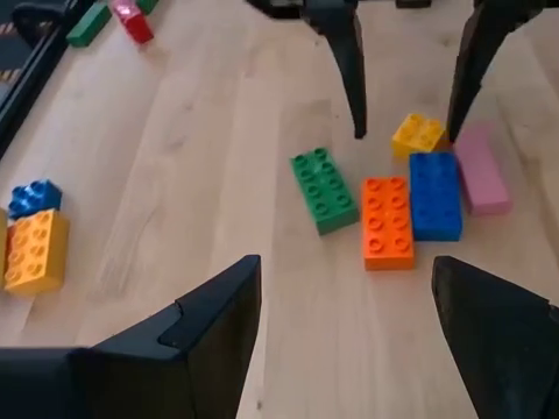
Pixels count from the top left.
- Suppose a bug flipped the camera feed horizontally. Would the pink block @ (487, 193) then show up to the right or left of the small orange block @ (386, 205)?
= left
- A robot computes the horizontal offset from the pink block @ (487, 193) to the small yellow block @ (39, 232) in image pixels, with x increasing rightward. Is that offset positive or negative?
= negative
- If a cloth were dragged sideways across the view toward the right, which would be the final one it met, the small yellow block @ (39, 232) or the green brick @ (328, 199)?
= the green brick
- If the small orange block @ (386, 205) were pushed a little toward the right edge of the frame, would it get farther from the centre?
= yes
